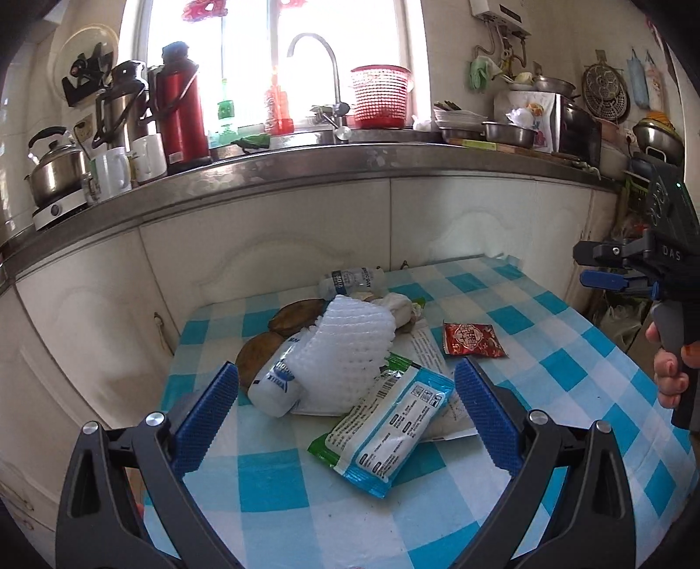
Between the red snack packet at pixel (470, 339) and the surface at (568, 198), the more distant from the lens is the surface at (568, 198).
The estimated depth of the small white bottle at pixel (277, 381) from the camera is 20.6 cm.
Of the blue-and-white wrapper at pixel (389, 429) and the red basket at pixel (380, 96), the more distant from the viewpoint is the red basket.
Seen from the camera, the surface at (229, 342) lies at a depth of 32.3 cm.
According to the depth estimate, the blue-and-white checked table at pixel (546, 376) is 22.9 cm from the camera.
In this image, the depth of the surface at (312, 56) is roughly 70.7 cm.
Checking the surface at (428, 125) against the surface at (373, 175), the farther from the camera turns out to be the surface at (428, 125).
